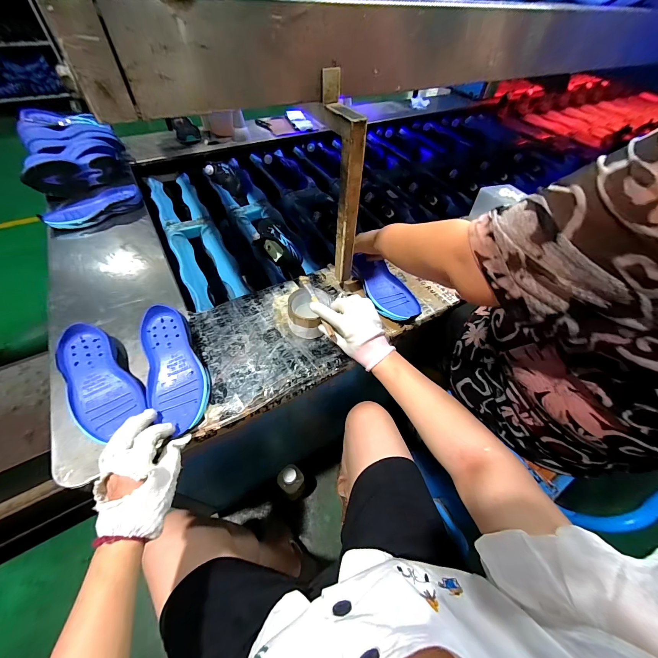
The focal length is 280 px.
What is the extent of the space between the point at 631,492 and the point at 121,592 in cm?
88.6

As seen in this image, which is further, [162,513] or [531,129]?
[531,129]

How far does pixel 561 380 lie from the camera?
0.377m

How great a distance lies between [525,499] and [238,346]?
0.438 metres

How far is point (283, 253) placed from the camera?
68.7 cm

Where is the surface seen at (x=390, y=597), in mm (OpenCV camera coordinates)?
(52, 227, 240)

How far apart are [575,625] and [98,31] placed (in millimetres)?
559

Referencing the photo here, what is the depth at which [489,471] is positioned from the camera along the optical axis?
313 mm

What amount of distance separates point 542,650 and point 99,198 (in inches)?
39.70

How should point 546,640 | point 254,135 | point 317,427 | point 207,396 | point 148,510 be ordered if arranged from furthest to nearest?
point 254,135 → point 317,427 → point 207,396 → point 148,510 → point 546,640

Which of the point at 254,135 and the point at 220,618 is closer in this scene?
the point at 220,618

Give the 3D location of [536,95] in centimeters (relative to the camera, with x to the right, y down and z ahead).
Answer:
(76.5, -86.2, 104.5)

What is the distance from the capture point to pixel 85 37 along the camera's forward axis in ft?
0.788

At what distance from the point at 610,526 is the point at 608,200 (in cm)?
43.5

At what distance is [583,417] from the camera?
14.34 inches

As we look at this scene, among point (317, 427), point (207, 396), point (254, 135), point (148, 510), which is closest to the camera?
point (148, 510)

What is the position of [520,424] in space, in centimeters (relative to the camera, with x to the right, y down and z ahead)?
(31.6, 15.8, 46.9)

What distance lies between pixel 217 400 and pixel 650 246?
0.514 meters

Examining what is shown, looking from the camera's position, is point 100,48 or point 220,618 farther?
point 220,618

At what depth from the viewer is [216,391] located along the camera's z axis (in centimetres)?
45.1

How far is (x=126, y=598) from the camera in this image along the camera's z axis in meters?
0.289

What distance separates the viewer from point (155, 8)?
0.834 ft

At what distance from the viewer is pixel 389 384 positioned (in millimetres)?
434
